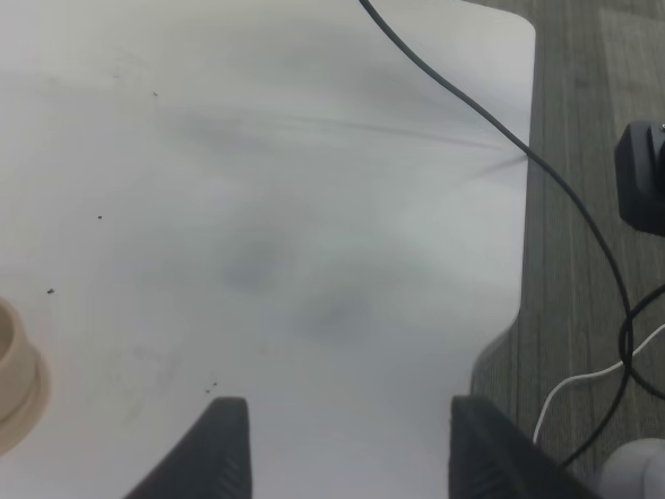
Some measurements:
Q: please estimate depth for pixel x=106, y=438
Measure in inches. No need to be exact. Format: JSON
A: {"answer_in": 12}
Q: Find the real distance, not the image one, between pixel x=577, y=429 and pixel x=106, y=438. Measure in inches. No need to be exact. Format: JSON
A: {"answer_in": 36}
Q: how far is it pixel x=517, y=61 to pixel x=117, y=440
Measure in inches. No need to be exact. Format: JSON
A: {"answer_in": 15}
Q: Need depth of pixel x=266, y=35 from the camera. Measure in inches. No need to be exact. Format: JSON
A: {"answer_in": 19}
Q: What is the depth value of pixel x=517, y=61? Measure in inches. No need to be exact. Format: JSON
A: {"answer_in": 20}
